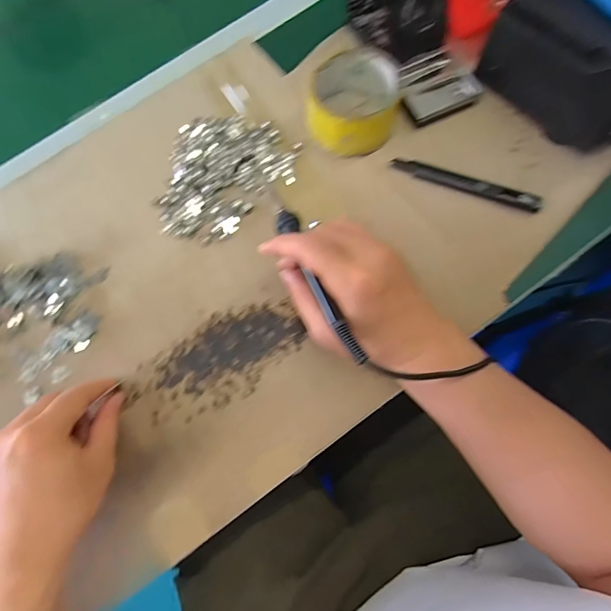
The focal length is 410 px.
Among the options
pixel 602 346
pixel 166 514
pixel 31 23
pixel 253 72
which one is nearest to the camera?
pixel 166 514

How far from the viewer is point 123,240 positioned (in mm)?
392

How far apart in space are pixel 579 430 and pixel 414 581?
0.194 metres

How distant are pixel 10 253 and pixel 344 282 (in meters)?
0.330

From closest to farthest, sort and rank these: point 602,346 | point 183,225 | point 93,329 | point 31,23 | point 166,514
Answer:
point 166,514, point 93,329, point 183,225, point 602,346, point 31,23

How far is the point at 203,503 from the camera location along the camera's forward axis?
319 mm

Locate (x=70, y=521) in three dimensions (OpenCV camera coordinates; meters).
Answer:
(-0.158, 0.145, 0.255)

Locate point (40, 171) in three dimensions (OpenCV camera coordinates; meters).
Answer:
(-0.281, -0.141, 0.413)

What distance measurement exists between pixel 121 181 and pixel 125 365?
0.642ft

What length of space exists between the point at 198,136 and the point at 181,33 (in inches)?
34.53

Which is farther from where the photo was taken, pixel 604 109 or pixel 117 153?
pixel 117 153

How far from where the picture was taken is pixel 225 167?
407mm

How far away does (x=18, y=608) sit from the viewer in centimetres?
22.7

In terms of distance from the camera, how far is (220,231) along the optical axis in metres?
0.393

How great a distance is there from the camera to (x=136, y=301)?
37.3 centimetres

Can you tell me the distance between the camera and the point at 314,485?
17.03 inches

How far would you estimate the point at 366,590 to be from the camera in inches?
16.01

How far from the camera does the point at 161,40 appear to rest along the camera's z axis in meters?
1.069

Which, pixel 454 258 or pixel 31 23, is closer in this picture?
pixel 454 258

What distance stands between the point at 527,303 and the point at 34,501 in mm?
658

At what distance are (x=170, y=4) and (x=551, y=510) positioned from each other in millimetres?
1264

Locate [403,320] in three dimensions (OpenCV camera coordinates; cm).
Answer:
(7.1, 1.2, 31.0)
